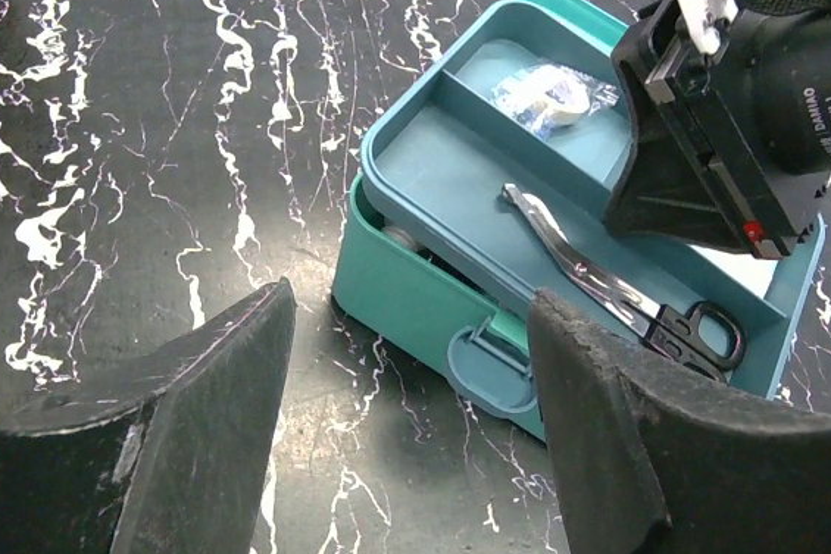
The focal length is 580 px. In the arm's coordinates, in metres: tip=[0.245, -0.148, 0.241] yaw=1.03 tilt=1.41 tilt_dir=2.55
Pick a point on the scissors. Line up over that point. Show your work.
Scissors: pixel (665, 331)
Where the gripper would land: (315, 452)
Error right in the image ≈ 0.152 m
Error up in the image ≈ 0.040 m
Image right, in the arm's axes = (cos(yaw), sin(yaw)) = (cos(1.03), sin(1.03)) = (0.515, 0.857)
Image up, in the arm's axes = (-sin(yaw), cos(yaw)) = (-0.857, 0.515)
Move = error right × image right + error up × image up = 0.152 × (0.515, 0.857) + 0.040 × (-0.857, 0.515) = (0.044, 0.151) m
Goal = tip + move = (0.245, -0.148) + (0.044, 0.151) = (0.289, 0.003) m
Length of the move = √(0.044² + 0.151²) = 0.157 m
Lined up already (within 0.02 m)? 0.157 ≥ 0.02, so no
